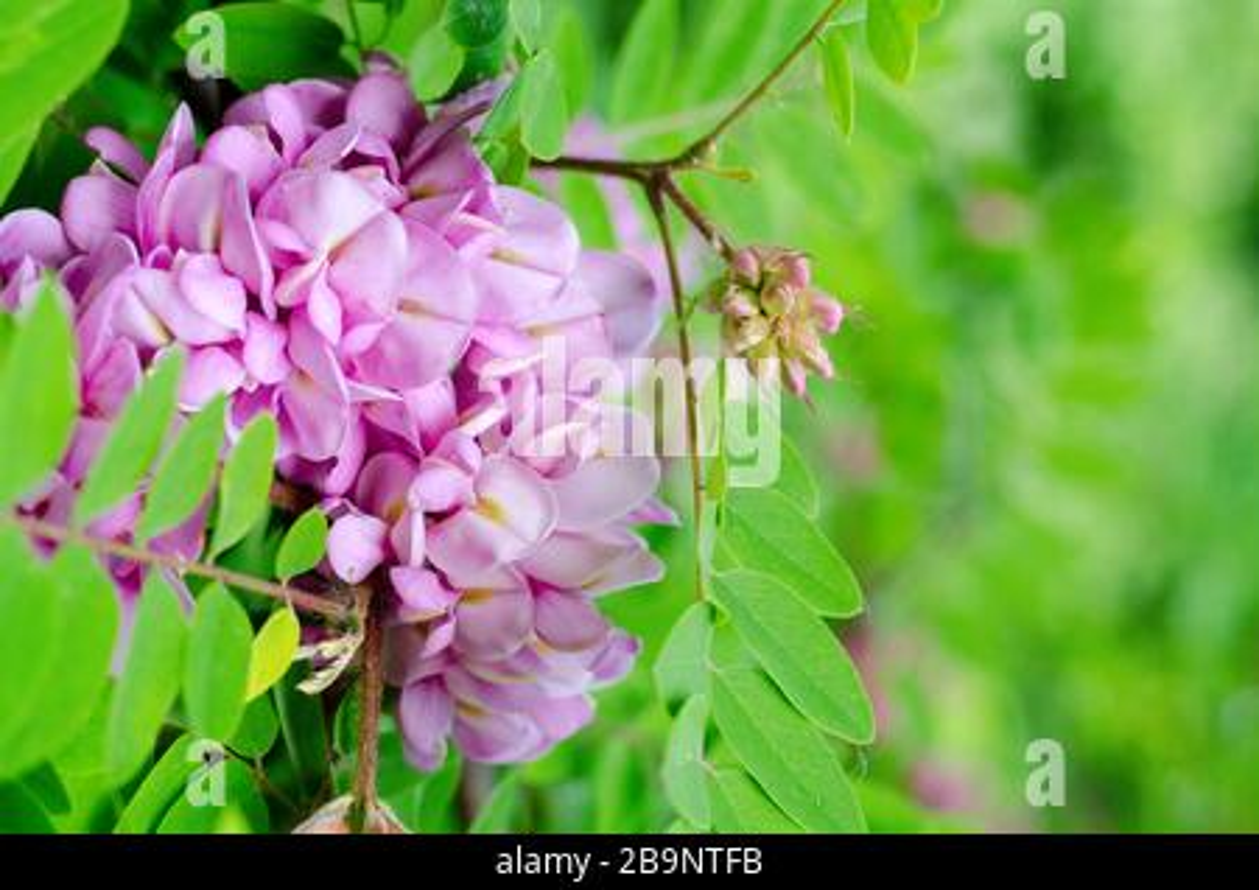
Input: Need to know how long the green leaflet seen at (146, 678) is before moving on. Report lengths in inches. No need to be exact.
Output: 1 in
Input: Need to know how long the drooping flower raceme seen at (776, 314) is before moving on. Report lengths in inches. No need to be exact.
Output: 1 in
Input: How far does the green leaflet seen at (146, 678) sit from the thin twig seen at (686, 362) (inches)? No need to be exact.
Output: 4 in
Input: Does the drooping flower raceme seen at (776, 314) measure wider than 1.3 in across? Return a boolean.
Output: false
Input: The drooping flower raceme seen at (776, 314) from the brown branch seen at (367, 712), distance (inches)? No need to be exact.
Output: 4 in
